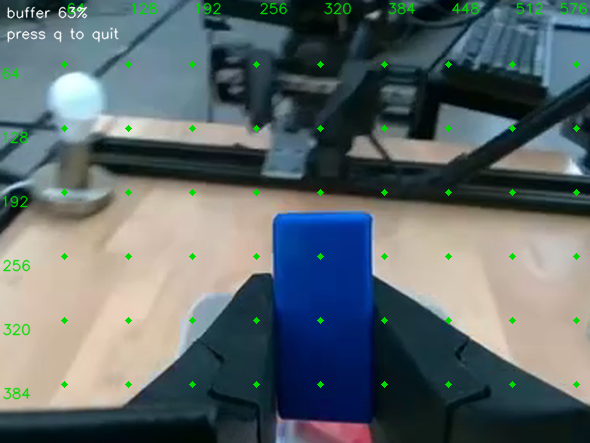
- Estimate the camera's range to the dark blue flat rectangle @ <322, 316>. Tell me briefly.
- It's 9.2cm away.
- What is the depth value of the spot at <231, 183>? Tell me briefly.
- Estimated at 68.6cm.
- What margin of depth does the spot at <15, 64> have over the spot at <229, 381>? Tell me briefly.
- My estimate is 324.1cm.
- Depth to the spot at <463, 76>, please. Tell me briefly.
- Its depth is about 81.2cm.
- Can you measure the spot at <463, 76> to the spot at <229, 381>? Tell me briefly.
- It's about 82.9cm.
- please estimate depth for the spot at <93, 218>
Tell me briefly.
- 60.9cm, roughly.
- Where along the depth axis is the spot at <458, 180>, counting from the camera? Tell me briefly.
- Maybe 66.7cm.
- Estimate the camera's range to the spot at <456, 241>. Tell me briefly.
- Roughly 61.2cm.
